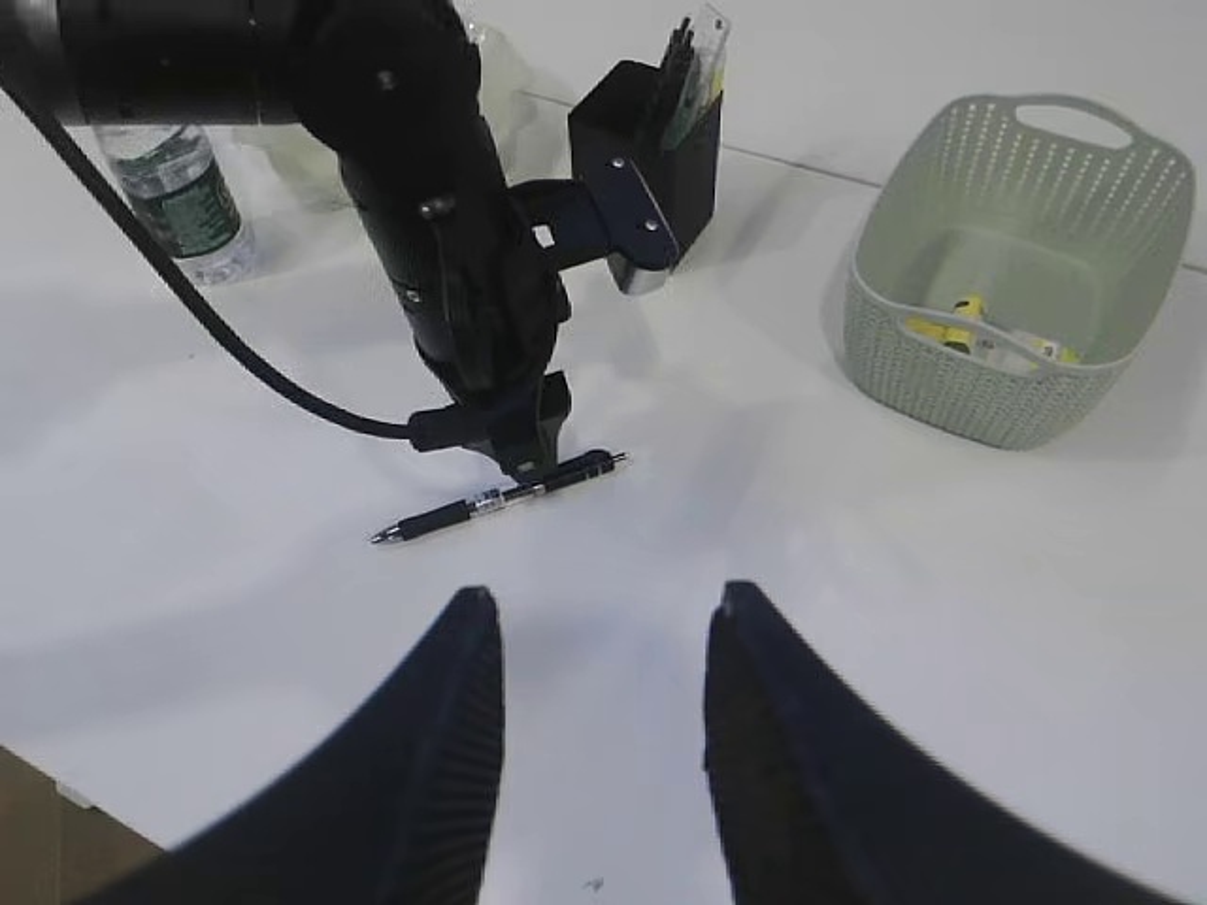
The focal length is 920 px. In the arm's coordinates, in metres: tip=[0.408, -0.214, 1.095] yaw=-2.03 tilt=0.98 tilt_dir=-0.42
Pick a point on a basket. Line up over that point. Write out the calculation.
Basket: at (885, 329)
Where the gripper would land: (626, 876)
Error right in the image ≈ 0.143 m
Error up in the image ≈ 0.252 m
Image right, in the arm's axes = (cos(yaw), sin(yaw)) = (cos(-2.03), sin(-2.03)) = (-0.443, -0.896)
Image up, in the arm's axes = (-sin(yaw), cos(yaw)) = (0.896, -0.443)
Move = error right × image right + error up × image up = 0.143 × (-0.443, -0.896) + 0.252 × (0.896, -0.443) = (0.162, -0.240) m
Target = tip + move = (0.408, -0.214) + (0.162, -0.240) = (0.570, -0.454) m
Distance to move = √(0.162² + (-0.240)²) = 0.290 m
Lined up before the move (within 0.02 m)? 0.290 ≥ 0.02, so no
